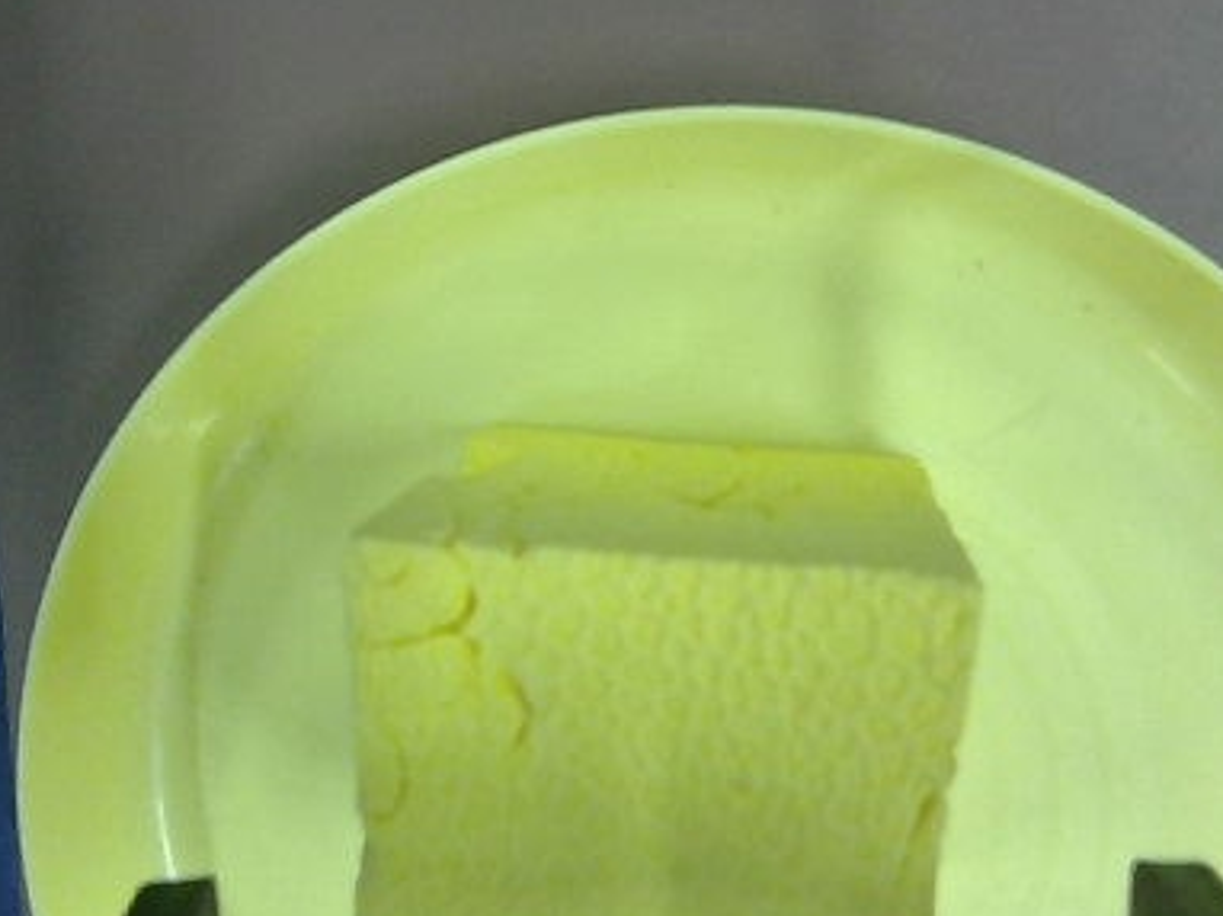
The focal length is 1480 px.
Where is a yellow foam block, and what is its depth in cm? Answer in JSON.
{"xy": [664, 670], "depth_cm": 15.8}
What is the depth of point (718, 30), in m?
0.193
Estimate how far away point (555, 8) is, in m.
0.196
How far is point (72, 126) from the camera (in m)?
0.208
